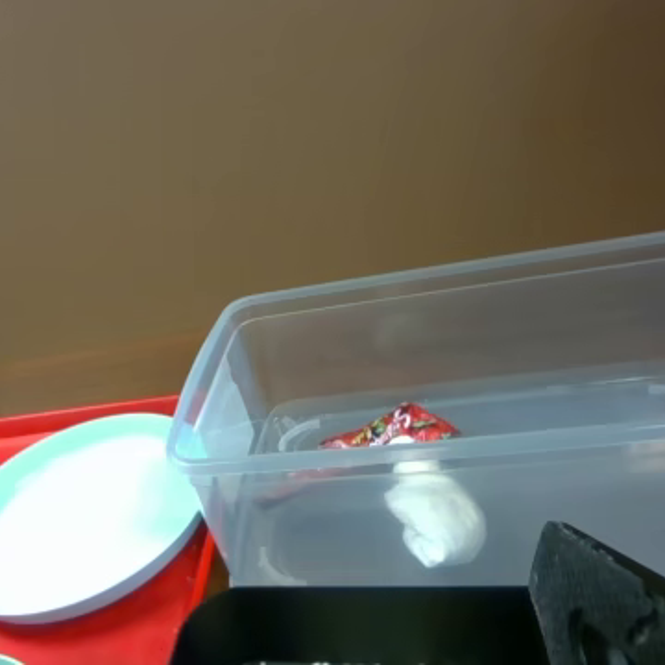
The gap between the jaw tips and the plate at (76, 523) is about 33.2 centimeters.
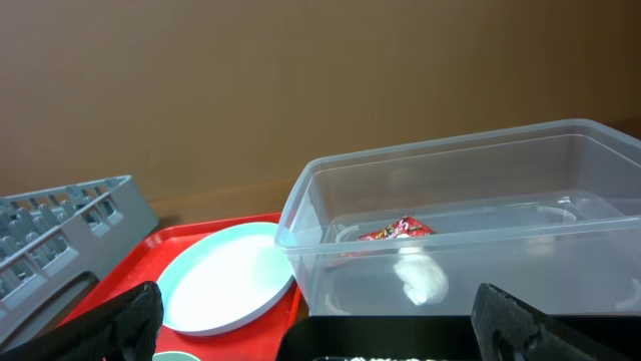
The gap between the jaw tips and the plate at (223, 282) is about 33.4 centimeters.
